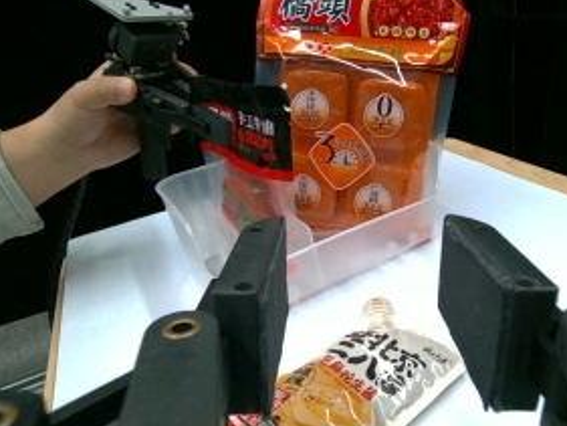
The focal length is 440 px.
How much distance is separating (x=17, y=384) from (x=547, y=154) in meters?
1.948

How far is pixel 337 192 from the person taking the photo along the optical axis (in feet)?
1.351

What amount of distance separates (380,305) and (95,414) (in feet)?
0.884

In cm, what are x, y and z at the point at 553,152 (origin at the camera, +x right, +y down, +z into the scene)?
(101.5, -22.8, 154.8)

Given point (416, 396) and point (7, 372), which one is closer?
point (416, 396)

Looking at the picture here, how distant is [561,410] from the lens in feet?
0.206

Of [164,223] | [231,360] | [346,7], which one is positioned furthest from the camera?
[164,223]

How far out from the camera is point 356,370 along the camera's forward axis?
26.9 centimetres

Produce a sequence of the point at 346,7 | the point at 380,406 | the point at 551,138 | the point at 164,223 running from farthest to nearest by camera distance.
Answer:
the point at 551,138
the point at 164,223
the point at 346,7
the point at 380,406

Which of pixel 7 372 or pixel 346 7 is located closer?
pixel 346 7

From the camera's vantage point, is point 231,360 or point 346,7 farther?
point 346,7

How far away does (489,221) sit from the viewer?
0.426 meters

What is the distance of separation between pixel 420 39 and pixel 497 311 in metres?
0.347

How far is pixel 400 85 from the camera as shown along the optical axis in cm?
37.5

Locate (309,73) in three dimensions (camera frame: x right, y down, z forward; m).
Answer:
(0.025, -0.126, 0.399)

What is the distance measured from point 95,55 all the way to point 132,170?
11.63 inches

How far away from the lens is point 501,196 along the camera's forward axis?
46.7 cm

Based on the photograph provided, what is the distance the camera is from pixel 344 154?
0.403m

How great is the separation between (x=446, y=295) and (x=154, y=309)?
336 millimetres

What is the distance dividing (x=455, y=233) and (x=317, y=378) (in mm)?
205

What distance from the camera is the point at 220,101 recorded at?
0.348 metres

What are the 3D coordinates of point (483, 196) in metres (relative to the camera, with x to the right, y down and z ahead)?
(0.226, -0.018, 0.474)

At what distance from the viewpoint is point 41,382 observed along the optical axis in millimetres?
1355
